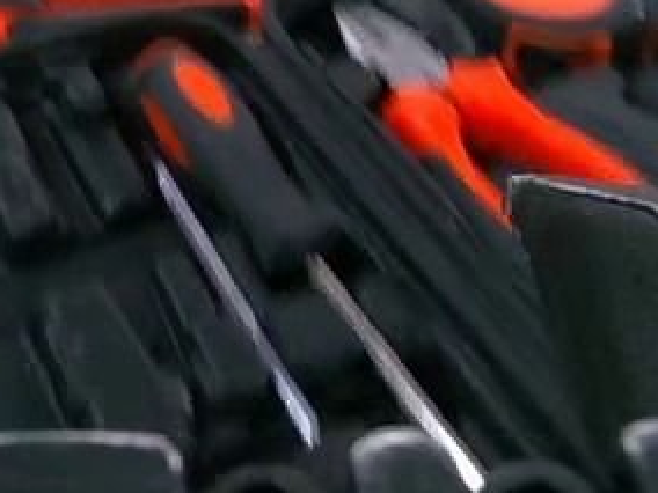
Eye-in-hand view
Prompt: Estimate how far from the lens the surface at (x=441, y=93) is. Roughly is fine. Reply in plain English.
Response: In this image, the depth of the surface at (x=441, y=93) is roughly 276 mm.

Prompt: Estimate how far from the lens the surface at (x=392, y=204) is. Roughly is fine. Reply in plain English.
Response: In this image, the depth of the surface at (x=392, y=204) is roughly 244 mm.

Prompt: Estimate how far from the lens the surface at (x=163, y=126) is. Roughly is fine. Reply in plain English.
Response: In this image, the depth of the surface at (x=163, y=126) is roughly 260 mm.

